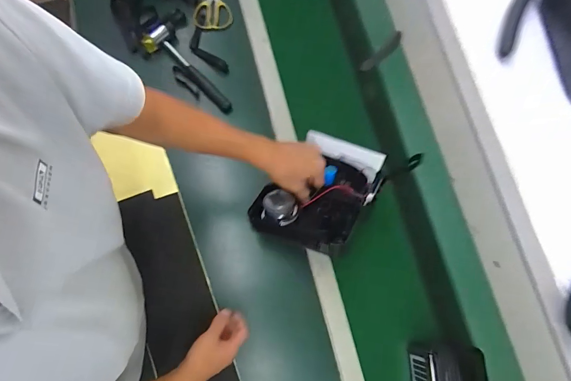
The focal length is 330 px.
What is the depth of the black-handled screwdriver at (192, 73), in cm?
76.8
